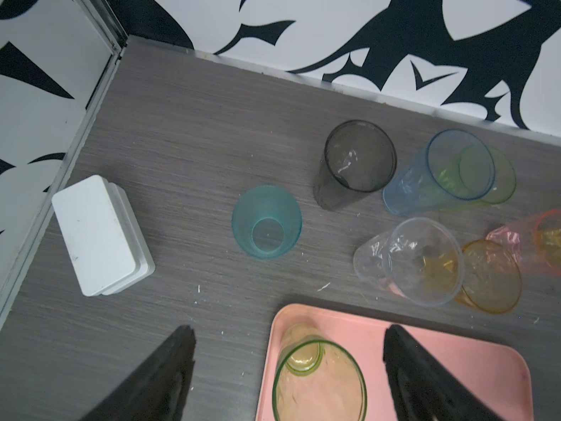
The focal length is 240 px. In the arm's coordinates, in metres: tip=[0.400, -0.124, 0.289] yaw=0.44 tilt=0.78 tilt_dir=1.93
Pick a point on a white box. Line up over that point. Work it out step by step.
White box: pixel (102, 236)
Going straight down, the gripper lands at: (270, 300)
Error right in the image ≈ -0.221 m
Error up in the image ≈ 0.078 m
Image right, in the arm's axes = (cos(yaw), sin(yaw)) = (cos(0.44), sin(0.44)) = (0.905, 0.426)
Image up, in the arm's axes = (-sin(yaw), cos(yaw)) = (-0.426, 0.905)
Move = error right × image right + error up × image up = -0.221 × (0.905, 0.426) + 0.078 × (-0.426, 0.905) = (-0.233, -0.024) m
Goal = tip + move = (0.400, -0.124) + (-0.233, -0.024) = (0.167, -0.148) m
Distance to move = √((-0.233)² + (-0.024)²) = 0.234 m
Already lined up (within 0.02 m)? 0.234 ≥ 0.02, so no
